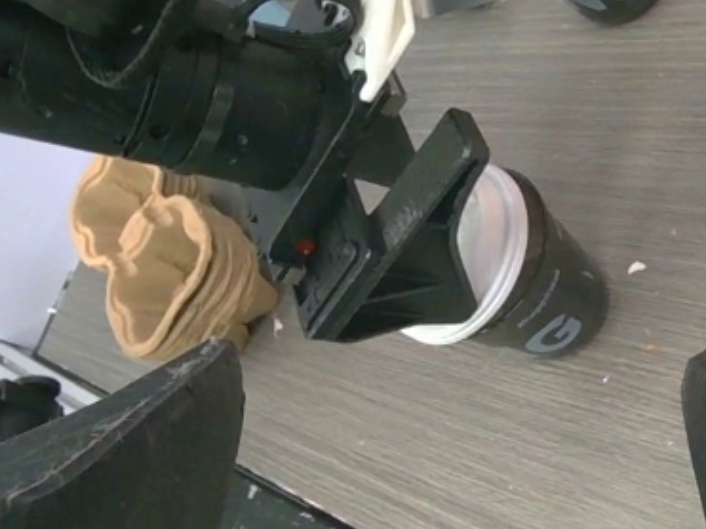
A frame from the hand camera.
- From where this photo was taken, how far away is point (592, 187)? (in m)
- 0.466 metres
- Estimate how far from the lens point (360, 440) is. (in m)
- 0.523 metres
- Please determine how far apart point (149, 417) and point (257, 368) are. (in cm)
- 50.5 centimetres
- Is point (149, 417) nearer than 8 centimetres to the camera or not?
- No
